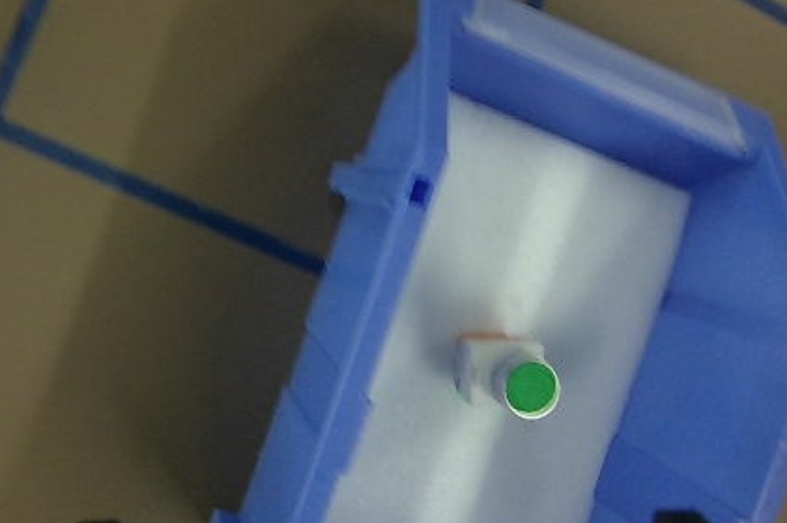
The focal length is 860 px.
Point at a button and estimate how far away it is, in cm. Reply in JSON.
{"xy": [516, 383], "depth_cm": 42.9}
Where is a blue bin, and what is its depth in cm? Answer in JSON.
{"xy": [369, 324], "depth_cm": 33.3}
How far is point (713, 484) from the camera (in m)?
0.419
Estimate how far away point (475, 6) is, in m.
0.401
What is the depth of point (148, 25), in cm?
43.6
